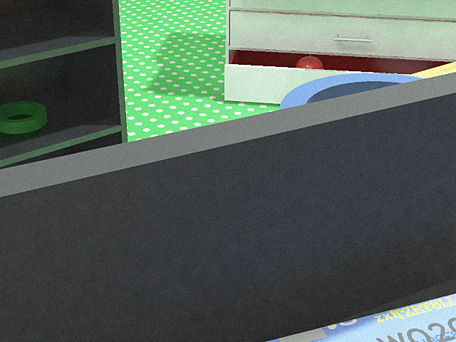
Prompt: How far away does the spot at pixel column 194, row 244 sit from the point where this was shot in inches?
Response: approx. 7.3in

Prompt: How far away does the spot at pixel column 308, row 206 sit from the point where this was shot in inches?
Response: approx. 7.8in

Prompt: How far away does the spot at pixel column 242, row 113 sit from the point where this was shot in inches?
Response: approx. 77.8in

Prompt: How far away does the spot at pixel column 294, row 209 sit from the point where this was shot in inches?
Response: approx. 7.7in

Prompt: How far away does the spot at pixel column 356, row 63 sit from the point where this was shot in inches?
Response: approx. 84.8in

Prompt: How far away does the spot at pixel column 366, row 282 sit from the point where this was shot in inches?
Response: approx. 8.9in

